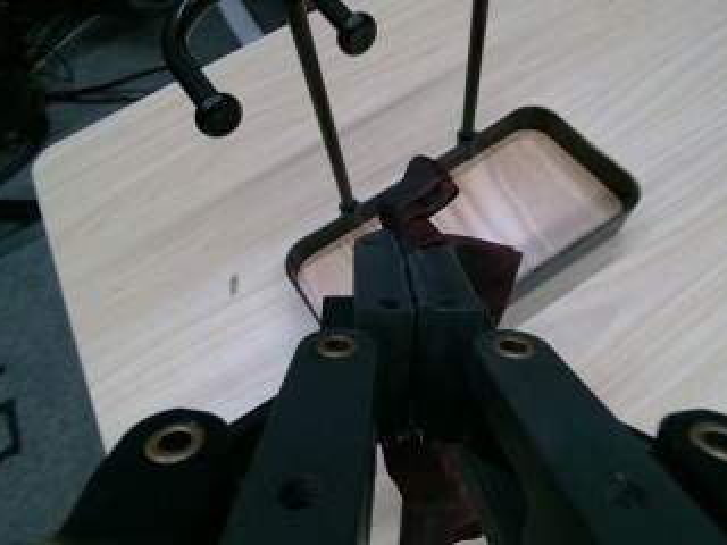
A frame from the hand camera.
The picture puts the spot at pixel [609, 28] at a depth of 38.1 cm.
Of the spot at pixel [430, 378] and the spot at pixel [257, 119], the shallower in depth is the spot at pixel [430, 378].
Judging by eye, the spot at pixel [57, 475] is 92.7 cm from the camera.
